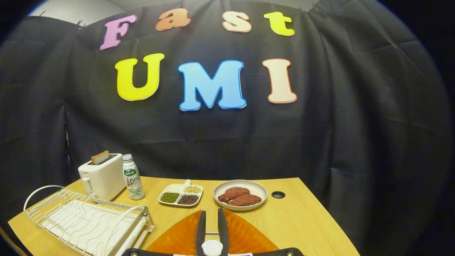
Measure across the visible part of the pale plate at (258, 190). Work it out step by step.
True size ≈ 19.7 cm
Edges: (213, 195), (267, 195)
Size in the image = 267 − 213 = 54 px
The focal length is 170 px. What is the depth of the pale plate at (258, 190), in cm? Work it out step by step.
Depth = focal length × true size / size in the image = 170 × 19.7 / 54 = 62.0 cm
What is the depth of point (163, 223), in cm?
43.0
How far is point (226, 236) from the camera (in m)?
0.094
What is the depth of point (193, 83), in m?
0.770
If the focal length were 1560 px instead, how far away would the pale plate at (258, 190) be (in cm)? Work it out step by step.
Depth = focal length × true size / size in the image = 1560 × 19.7 / 54 = 569.1 cm
